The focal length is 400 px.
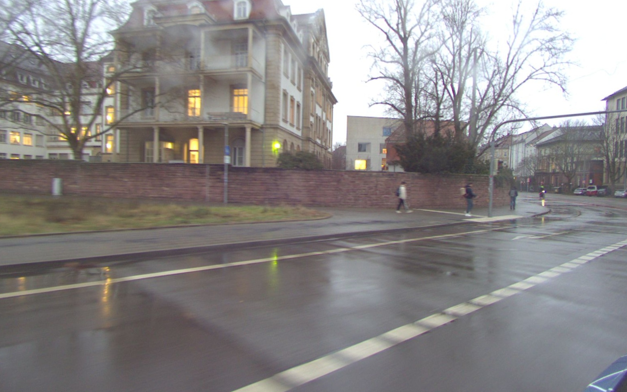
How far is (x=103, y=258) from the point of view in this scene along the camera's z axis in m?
7.69

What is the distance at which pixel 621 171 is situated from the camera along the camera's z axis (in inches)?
3239

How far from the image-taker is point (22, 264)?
671cm

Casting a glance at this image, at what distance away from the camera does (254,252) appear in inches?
364

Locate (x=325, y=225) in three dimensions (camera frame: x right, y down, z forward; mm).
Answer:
(397, 978, 14281)

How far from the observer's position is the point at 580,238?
43.8 ft

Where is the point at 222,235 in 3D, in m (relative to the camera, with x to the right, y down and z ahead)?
(-2.46, 1.02, 10.69)

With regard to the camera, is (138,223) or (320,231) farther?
(320,231)

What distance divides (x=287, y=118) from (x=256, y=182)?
57.0 ft

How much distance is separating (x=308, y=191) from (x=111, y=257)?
17.1m

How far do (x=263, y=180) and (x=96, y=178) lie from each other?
1114cm

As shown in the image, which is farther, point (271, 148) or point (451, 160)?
point (271, 148)

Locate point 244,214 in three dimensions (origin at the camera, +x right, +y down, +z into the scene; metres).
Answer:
(-2.74, 0.68, 15.63)

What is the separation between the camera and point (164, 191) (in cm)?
2423

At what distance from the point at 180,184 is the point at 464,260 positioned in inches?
750

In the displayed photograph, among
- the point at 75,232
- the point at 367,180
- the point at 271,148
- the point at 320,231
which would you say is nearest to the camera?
the point at 75,232

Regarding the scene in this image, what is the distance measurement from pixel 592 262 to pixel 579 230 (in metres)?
8.82

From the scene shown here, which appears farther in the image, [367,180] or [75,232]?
[367,180]

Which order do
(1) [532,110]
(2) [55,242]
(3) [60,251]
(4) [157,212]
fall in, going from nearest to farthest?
(3) [60,251], (2) [55,242], (4) [157,212], (1) [532,110]

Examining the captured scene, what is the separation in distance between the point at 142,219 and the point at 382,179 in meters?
16.7

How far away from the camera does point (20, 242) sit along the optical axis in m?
8.36

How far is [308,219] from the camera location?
15.7 metres

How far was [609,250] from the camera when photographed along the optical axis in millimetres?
10794
